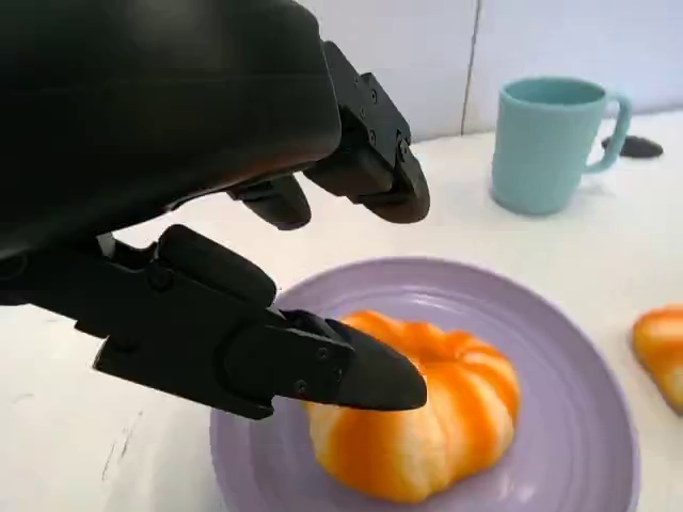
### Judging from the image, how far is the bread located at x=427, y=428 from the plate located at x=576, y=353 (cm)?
10.9 centimetres

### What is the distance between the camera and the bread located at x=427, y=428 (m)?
0.174 metres

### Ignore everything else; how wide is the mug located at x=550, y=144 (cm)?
10.1 centimetres

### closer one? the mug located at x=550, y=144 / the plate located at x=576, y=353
The plate

